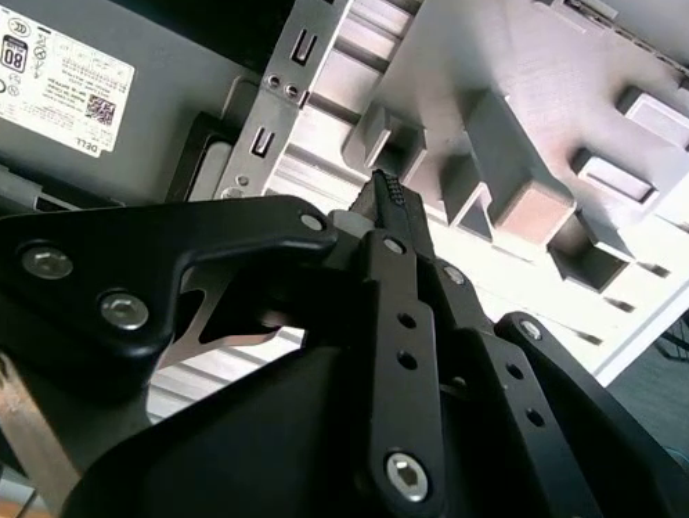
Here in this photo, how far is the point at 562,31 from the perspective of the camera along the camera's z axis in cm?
32.3

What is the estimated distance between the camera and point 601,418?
0.10 meters

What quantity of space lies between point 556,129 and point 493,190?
4.94 inches

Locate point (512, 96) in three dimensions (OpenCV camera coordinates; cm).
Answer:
(10.8, -10.4, 34.6)

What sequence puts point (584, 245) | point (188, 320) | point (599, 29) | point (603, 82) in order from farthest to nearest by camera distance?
point (584, 245)
point (603, 82)
point (599, 29)
point (188, 320)

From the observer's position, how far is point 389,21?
33.1 centimetres

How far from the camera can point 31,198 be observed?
0.22 m

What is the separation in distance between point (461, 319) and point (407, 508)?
0.182 feet

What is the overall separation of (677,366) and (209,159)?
1715 millimetres

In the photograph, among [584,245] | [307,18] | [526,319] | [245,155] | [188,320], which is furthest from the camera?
[584,245]

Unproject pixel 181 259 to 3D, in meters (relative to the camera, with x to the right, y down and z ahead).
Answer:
(-0.027, 0.000, 0.090)

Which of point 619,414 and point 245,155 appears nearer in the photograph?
point 619,414

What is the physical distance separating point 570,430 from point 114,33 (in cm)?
19.0

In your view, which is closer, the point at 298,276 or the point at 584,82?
the point at 298,276

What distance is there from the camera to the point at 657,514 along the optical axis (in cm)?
8.2

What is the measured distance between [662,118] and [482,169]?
13.7 cm

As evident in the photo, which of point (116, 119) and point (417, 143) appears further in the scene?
point (417, 143)

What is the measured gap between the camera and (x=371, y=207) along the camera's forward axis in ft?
0.49

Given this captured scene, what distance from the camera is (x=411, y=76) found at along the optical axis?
34.3cm

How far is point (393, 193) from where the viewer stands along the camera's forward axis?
0.15 metres

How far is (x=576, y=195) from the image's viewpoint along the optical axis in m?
0.38

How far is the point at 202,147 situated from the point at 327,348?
135 mm

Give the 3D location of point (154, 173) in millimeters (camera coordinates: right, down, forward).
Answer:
(-77, -35, 222)
